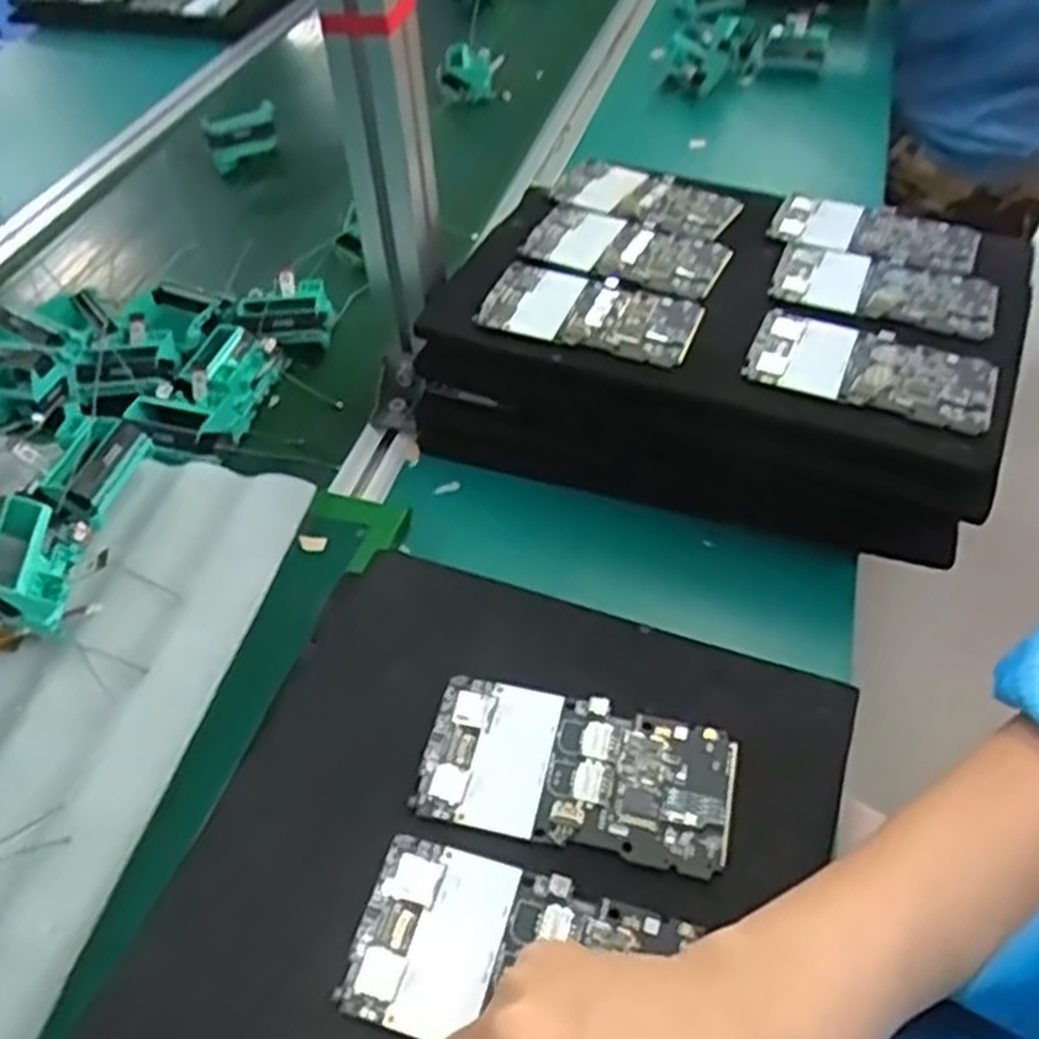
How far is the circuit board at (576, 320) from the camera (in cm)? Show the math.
Endpoints: (487, 293), (693, 337)
Physical size ≈ 13.3 cm
Size in pixels = √((693 − 487)² + (337 − 293)²) = 211 px
Focal length ≈ 920 px
Distance = focal length × physical size / size in pixels = 920 × 13.3 / 211 = 58.0 cm
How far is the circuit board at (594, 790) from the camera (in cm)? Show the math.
Endpoints: (427, 740), (732, 806)
Physical size ≈ 13.6 cm
Size in pixels = √((732 − 427)² + (806 − 740)²) = 312 px
Distance = focal length × physical size / size in pixels = 920 × 13.6 / 312 = 40.1 cm
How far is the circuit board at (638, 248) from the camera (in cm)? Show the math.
Endpoints: (532, 229), (719, 277)
Physical size ≈ 13.0 cm
Size in pixels = √((719 − 532)² + (277 − 229)²) = 193 px
Distance = focal length × physical size / size in pixels = 920 × 13.0 / 193 = 62.0 cm
